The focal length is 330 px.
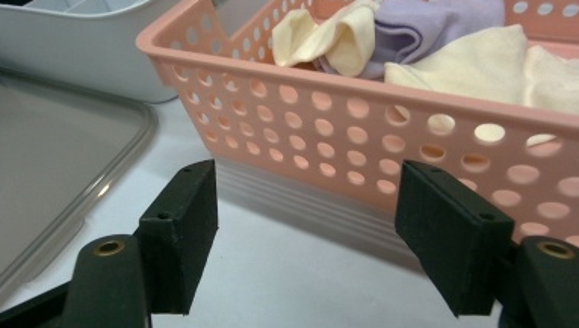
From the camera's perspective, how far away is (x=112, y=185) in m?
0.21

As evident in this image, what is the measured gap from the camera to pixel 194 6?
18.3 cm

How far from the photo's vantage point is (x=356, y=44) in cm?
20.5

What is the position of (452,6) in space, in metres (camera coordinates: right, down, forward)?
(0.114, -0.110, 0.231)

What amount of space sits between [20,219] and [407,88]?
236mm

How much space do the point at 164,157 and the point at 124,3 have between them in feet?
0.55

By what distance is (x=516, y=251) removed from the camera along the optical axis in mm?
70

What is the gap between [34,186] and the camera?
0.22 metres

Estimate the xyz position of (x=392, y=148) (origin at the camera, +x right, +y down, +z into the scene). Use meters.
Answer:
(0.042, -0.006, 0.136)

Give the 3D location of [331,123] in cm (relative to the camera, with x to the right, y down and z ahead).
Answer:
(1.8, -1.7, 14.0)

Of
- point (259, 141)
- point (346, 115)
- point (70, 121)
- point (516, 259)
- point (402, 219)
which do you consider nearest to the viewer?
point (516, 259)

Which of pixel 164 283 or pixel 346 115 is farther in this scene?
pixel 346 115

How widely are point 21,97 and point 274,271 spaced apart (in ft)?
0.98

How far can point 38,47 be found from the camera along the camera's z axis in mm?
261

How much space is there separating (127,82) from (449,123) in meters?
0.23

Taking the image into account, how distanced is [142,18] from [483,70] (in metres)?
0.22

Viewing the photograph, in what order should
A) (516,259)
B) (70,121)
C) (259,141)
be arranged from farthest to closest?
(70,121) > (259,141) > (516,259)

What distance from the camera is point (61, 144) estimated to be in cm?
24.4

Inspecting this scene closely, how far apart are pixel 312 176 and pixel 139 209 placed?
10.7cm

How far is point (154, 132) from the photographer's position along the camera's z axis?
0.24 m

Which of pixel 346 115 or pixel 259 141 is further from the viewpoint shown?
pixel 259 141

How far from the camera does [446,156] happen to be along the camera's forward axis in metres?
0.13
